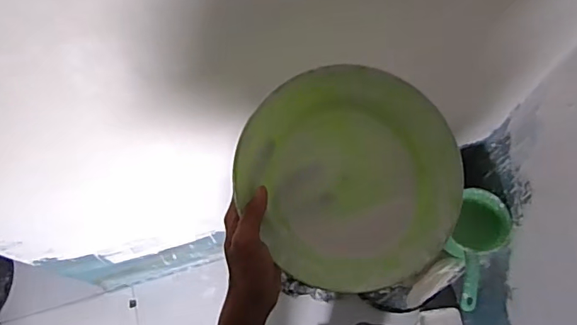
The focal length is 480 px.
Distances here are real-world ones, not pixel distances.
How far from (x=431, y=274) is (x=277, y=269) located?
76.3cm

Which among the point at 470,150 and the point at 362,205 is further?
the point at 470,150

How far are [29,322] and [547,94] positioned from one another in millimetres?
1636

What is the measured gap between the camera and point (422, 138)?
18.88 inches

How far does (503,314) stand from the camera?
1156 millimetres

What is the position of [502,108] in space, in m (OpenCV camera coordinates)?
(0.486, -0.122, 1.095)

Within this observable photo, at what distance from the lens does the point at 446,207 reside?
471 mm

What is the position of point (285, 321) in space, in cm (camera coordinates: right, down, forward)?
(-1.1, 48.4, 147.2)

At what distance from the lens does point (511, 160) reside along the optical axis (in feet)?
3.46

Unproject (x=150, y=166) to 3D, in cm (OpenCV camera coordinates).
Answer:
(-32.7, 1.0, 114.9)

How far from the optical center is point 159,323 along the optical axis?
1.52 metres

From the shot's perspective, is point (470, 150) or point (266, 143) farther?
point (470, 150)

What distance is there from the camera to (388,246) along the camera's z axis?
1.570ft

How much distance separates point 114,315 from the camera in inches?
60.78

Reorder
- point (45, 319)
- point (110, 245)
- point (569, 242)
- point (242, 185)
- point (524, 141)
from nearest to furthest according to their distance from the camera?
point (242, 185) → point (569, 242) → point (524, 141) → point (110, 245) → point (45, 319)

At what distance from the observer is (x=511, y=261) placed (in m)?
1.08

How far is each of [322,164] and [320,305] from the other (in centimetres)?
110.2

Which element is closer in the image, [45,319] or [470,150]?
[470,150]

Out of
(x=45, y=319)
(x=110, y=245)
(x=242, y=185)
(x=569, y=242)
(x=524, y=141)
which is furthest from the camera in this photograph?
(x=45, y=319)

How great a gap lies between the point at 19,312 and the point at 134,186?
0.83 meters

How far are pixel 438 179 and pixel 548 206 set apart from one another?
1.912 ft

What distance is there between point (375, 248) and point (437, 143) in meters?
0.12

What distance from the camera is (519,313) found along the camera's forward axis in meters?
1.08
